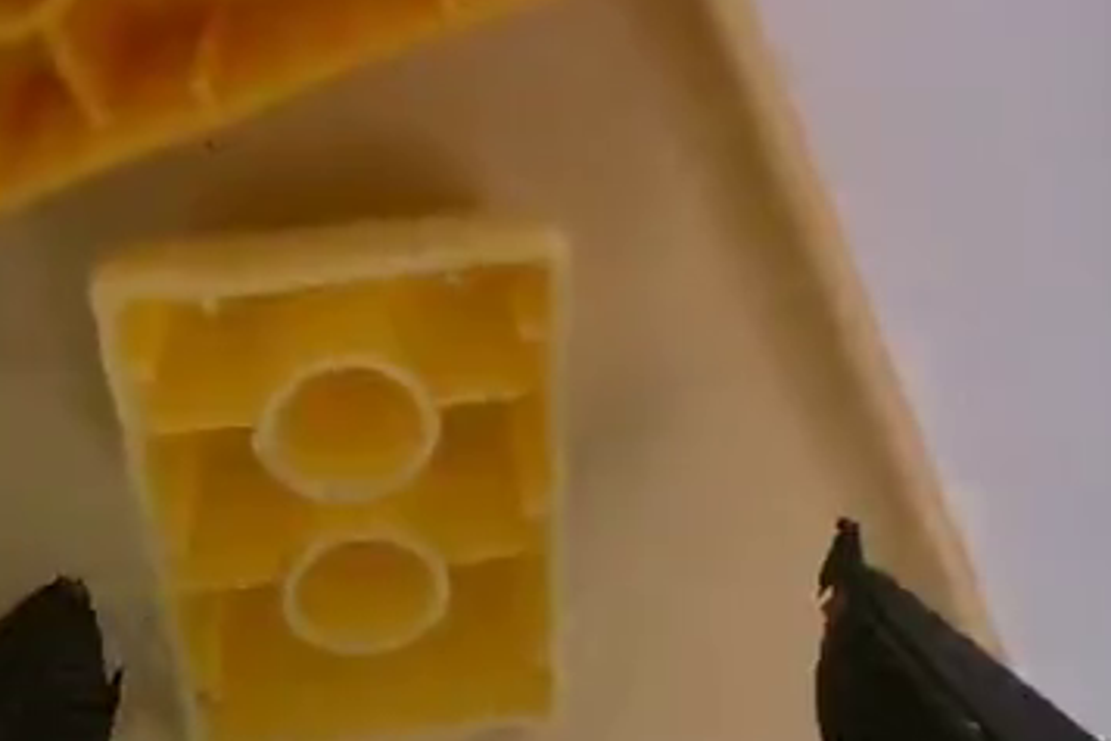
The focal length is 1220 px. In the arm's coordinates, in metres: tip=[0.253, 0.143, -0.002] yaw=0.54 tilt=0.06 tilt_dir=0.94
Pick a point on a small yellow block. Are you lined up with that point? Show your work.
Small yellow block: pixel (362, 502)
Spot straight below the gripper: (463, 618)
Error right in the picture ~ -0.007 m
Error up in the picture ~ 0.011 m
Picture right, in the arm's axes = (cos(yaw), sin(yaw)) = (cos(0.54), sin(0.54)) = (0.858, 0.514)
Picture up, in the arm's axes = (-sin(yaw), cos(yaw)) = (-0.514, 0.858)
Move = error right * picture right + error up * picture up = -0.007 * (0.858, 0.514) + 0.011 * (-0.514, 0.858) = (-0.012, 0.006) m
New position = tip + move = (0.253, 0.143) + (-0.012, 0.006) = (0.241, 0.149) m
Length of the move = sqrt((-0.012)**2 + 0.006**2) = 0.013 m
Lined up (within 0.02 m)? 0.013 < 0.02, so yes
